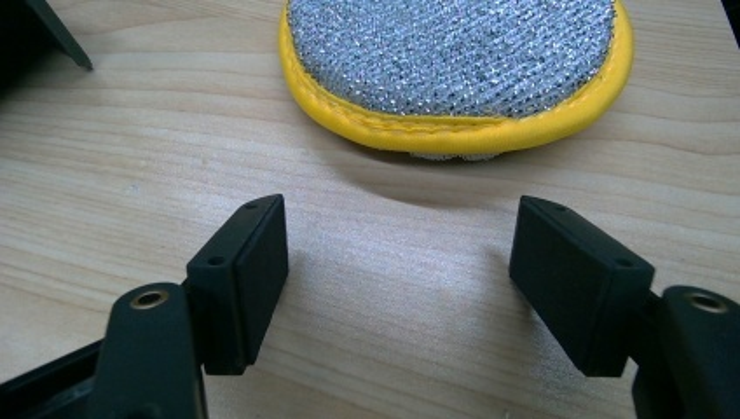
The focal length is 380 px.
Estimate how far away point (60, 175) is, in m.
0.121
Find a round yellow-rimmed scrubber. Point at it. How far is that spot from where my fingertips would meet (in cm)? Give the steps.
Where the fingertips would meet: at (399, 238), depth ≈ 11.2 cm
Round yellow-rimmed scrubber: at (463, 77), depth ≈ 10.2 cm
Ahead = object depth − fingertip depth = 10.2 − 11.2 = -1.0 cm
Right of the fingertips ≈ 1.7 cm
Down from the fingertips ≈ -4.4 cm
Distance = √(ahead² + right² + down²) = √((-1.0)² + 1.7² + (-4.4)²) = 4.8 cm
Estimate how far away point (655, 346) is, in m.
0.061
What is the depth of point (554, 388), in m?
0.092
